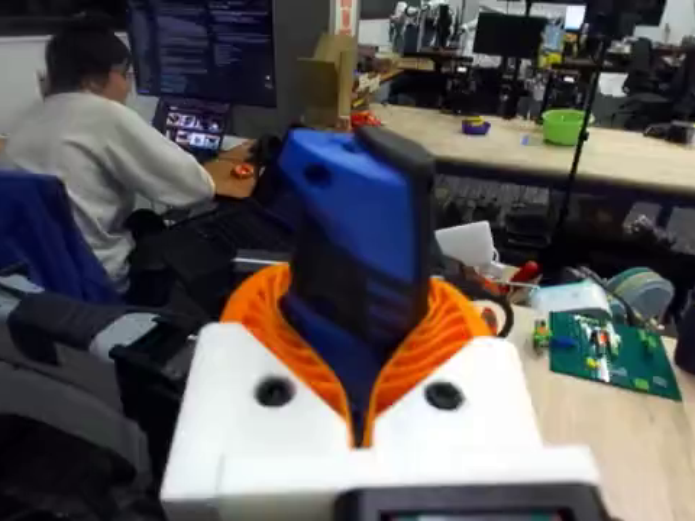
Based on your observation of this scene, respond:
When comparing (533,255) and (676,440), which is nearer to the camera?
(676,440)

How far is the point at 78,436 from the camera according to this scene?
453 millimetres

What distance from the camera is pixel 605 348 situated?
2.477 feet

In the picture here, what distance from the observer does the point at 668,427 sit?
2.038ft

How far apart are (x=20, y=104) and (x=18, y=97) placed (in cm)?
3.1

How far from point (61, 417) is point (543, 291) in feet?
2.385

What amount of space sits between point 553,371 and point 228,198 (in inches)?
46.55

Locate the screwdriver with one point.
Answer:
(356,246)

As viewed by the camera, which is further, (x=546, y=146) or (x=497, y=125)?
(x=497, y=125)

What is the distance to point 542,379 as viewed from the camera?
69.0cm

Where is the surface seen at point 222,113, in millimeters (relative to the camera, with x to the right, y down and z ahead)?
(-460, -540, 1929)

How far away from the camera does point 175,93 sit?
1.971m

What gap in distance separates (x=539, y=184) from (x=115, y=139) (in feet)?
4.710

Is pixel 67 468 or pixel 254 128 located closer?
pixel 67 468

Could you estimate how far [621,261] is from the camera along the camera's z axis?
176.9 centimetres

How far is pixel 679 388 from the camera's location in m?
0.685

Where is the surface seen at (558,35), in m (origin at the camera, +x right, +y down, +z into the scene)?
(1.857, -1.991, 4.664)

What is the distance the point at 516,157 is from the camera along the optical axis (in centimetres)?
206.4
